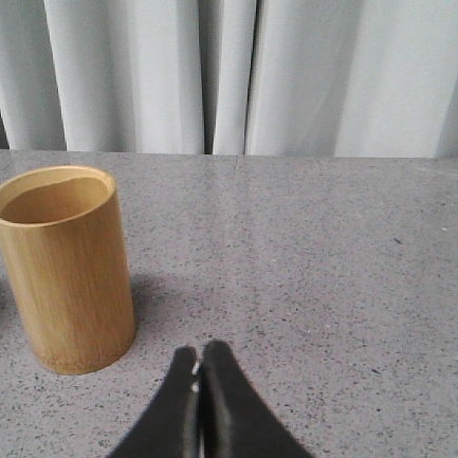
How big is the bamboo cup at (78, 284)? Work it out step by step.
Actual size: about 14.6 cm
Endpoints: (42, 168), (104, 365)
Size in pixels = sqrt((104 - 42)^2 + (365 - 168)^2) = 207 px
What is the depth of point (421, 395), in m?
0.353
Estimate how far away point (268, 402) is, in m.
0.351
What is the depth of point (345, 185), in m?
0.599
